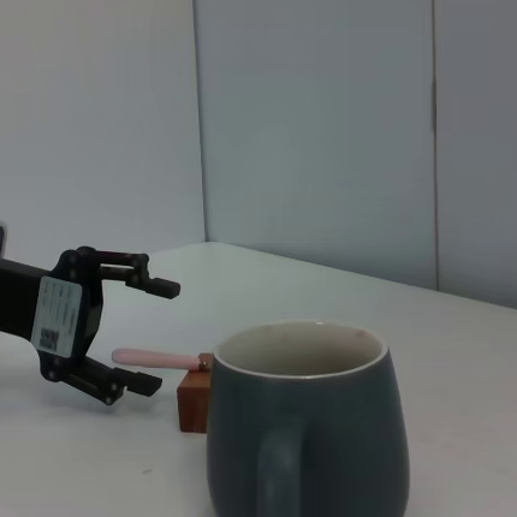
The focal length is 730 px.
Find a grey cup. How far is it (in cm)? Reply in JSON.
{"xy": [308, 432], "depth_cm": 29.6}
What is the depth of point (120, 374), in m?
0.49
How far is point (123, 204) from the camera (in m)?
0.98
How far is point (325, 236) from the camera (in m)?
0.88
